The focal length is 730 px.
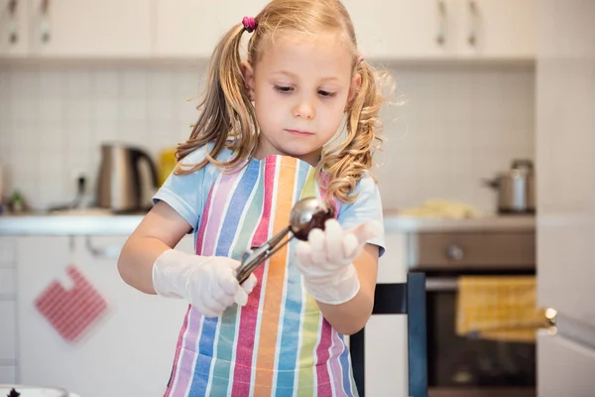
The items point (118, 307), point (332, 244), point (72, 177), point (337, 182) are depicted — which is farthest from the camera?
point (72, 177)

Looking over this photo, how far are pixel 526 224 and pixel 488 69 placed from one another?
0.70 m

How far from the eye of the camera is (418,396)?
0.90 m

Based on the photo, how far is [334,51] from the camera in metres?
0.80

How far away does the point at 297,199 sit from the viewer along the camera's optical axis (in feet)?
2.72

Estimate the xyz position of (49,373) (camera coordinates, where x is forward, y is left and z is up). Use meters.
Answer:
(2.11, 0.72, -0.51)

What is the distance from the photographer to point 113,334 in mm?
2107

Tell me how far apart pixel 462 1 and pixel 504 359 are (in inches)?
45.3

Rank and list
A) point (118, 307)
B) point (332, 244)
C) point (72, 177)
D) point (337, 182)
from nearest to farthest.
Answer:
point (332, 244)
point (337, 182)
point (118, 307)
point (72, 177)

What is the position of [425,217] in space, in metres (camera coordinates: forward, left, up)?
(2.21, -0.39, -0.06)

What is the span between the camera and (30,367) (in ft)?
6.91

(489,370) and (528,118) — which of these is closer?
(489,370)

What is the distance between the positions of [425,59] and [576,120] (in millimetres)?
1033

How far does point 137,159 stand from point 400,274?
0.98m

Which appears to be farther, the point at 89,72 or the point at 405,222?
the point at 89,72

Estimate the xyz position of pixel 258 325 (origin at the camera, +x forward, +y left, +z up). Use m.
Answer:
(0.79, 0.04, -0.14)

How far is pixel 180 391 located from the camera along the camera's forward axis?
791 millimetres

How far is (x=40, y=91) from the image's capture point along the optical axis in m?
2.62

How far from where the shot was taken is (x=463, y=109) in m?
2.70

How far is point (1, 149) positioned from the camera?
261cm

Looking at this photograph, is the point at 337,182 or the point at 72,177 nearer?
the point at 337,182

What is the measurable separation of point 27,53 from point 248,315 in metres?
1.85

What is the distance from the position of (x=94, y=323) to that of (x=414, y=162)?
128cm
